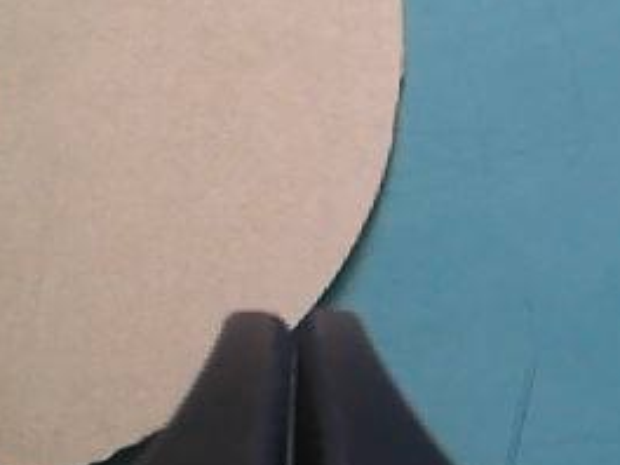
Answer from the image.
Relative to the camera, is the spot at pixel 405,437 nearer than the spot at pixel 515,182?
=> yes
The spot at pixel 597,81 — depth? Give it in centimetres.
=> 25.5 cm
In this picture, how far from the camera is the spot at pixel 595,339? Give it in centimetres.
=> 23.3 cm
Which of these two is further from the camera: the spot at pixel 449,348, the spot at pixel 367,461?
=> the spot at pixel 449,348
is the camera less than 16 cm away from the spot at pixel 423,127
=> no
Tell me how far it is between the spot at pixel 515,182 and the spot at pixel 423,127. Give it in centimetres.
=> 2.3 cm
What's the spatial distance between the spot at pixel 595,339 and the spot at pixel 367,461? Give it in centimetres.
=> 15.1 cm
